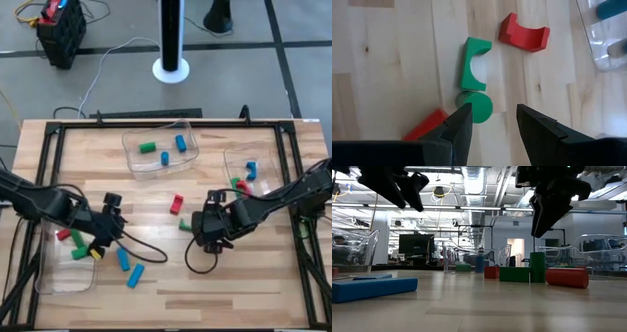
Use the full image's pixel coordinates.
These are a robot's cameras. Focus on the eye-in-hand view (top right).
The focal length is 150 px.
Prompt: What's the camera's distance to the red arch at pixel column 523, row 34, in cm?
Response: 21.2

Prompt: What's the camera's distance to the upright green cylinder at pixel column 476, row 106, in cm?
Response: 14.2

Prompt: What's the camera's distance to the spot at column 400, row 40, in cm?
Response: 17.8

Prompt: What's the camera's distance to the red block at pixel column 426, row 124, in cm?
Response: 16.6

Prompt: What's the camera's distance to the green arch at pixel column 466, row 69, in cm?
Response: 17.1

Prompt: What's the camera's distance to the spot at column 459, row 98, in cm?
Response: 17.8

